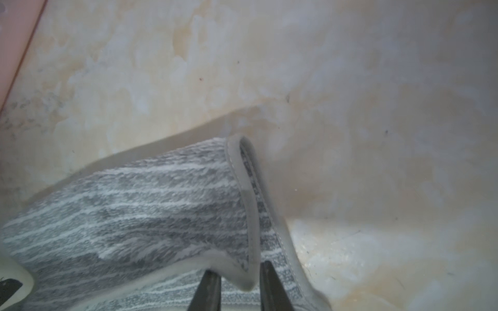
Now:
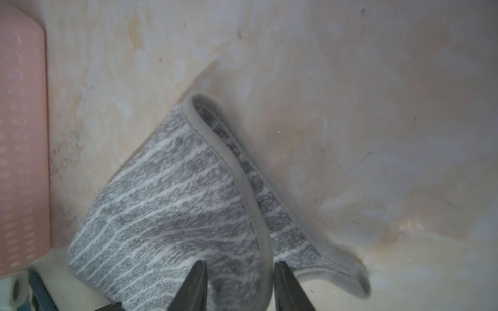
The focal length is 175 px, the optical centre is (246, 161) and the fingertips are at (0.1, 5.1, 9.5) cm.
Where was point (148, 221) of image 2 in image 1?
[137, 222]
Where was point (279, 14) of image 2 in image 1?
[327, 101]
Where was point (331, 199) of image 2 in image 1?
[320, 255]
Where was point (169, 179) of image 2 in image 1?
[180, 196]
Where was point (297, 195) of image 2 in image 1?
[295, 243]
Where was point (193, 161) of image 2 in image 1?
[215, 190]
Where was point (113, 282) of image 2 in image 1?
[55, 274]
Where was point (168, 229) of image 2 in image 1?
[163, 237]
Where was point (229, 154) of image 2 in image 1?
[251, 193]
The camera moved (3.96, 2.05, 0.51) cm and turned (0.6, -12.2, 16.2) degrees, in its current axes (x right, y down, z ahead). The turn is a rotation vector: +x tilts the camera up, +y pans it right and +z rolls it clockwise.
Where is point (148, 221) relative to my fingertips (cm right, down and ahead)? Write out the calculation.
In image 1: (137, 222)
Lens distortion: small
Corrected for the turn = (137, 222) rotated by (-0.6, 12.2, -16.2) degrees = (201, 239)
Disparity in x = 201 - 148 = 53 px
Pixels from centre = 201 - 246 = -45 px
Depth = (focal length * move right - pixels from centre * move ahead) / disparity = (175 * 3.96 - (-45) * 0.51) / 53 = (693 - (-22.95)) / 53 = 715.95 / 53 = 13.5 cm
Right of the camera ~ -7.6 cm
Down from the camera ~ 4.4 cm
Offset = (right, down, depth) - fingertips = (-7.6, 4.4, 13.5) - (0.1, 5.1, 9.5) = (-7.7, -0.7, 4.0) cm
Between the fingers? no
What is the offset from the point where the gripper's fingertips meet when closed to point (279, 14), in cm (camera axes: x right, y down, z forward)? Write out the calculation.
In image 1: (327, 101)
Lens distortion: small
Corrected for the turn = (327, 101) rotated by (-0.6, 12.2, -16.2) degrees = (353, 68)
Disparity in x = 353 - 279 = 74 px
Pixels from centre = 353 - 246 = 107 px
Depth = (focal length * move right - pixels from centre * move ahead) / disparity = (175 * 3.96 - 107 * 0.51) / 74 = (693 - 54.57) / 74 = 638.43 / 74 = 8.6 cm
Right of the camera ~ 1.7 cm
Down from the camera ~ -6.8 cm
Offset = (right, down, depth) - fingertips = (1.7, -6.8, 8.6) - (0.1, 5.1, 9.5) = (1.6, -11.9, -0.9) cm
Between the fingers? no
